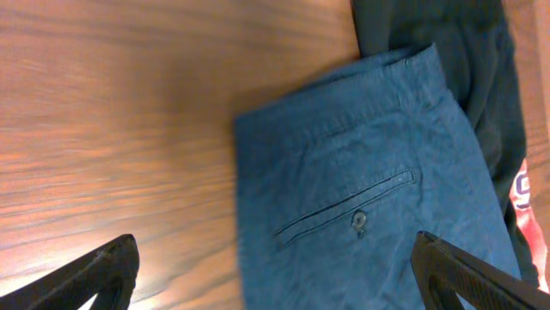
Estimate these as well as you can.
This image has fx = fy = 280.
If the image were cropped to keep only x < width / 2, would the part of the navy fabric near (362,145) be cut out? Return JSON. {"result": "yes"}
Would pulling the pink-red garment near (520,192) to the left bring it closer to the centre of the photo? Return JSON. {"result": "yes"}
